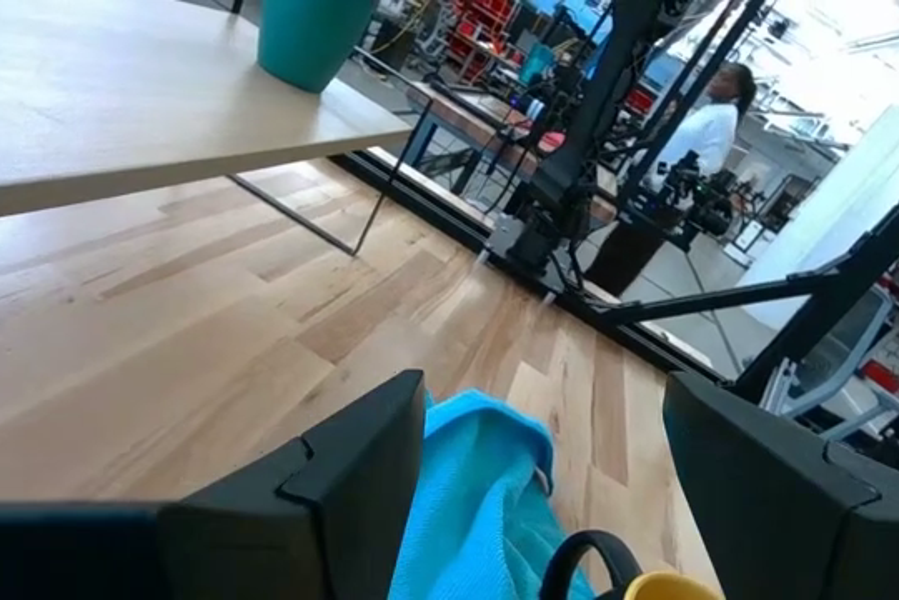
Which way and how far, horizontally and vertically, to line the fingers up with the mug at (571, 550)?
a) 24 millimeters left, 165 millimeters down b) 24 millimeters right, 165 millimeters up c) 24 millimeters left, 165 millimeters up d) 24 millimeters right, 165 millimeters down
d
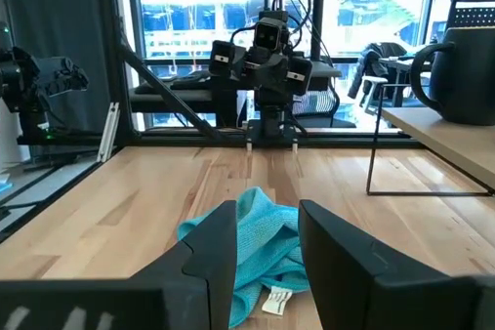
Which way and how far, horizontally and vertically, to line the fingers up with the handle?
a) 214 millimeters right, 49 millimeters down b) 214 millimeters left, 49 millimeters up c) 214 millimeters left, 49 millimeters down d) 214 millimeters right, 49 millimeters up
d
